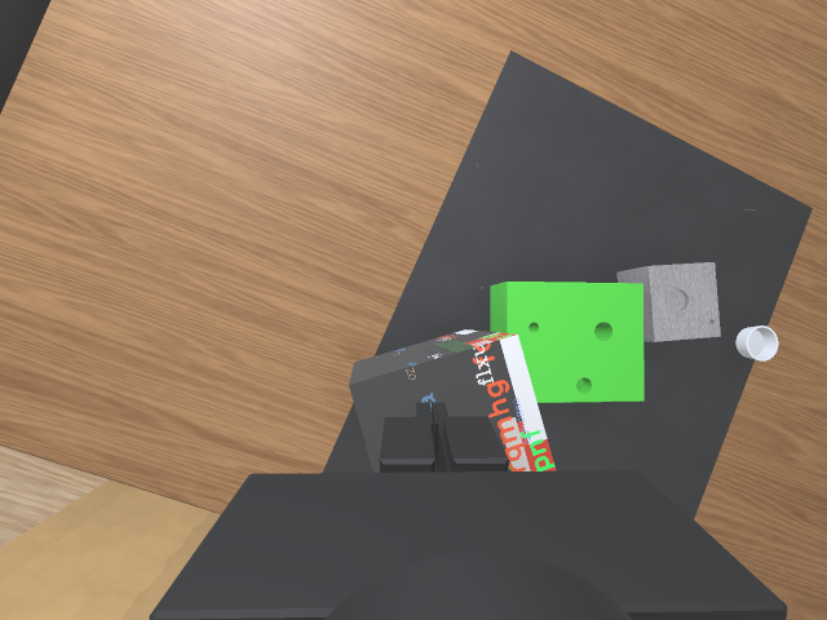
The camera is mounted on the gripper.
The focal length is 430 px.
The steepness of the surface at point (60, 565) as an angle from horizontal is 90 degrees.
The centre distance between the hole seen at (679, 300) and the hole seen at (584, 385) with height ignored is 4 inches.
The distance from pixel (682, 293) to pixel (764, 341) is 5 inches.
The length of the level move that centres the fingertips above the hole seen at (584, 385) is 6 inches.
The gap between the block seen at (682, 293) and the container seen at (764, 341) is 2 inches.
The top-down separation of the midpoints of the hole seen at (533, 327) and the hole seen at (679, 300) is 5 inches.
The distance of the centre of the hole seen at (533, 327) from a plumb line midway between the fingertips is 5 inches.
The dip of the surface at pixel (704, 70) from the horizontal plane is 0 degrees.
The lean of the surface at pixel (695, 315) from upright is 90 degrees.
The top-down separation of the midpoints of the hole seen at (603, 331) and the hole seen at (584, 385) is 2 inches.
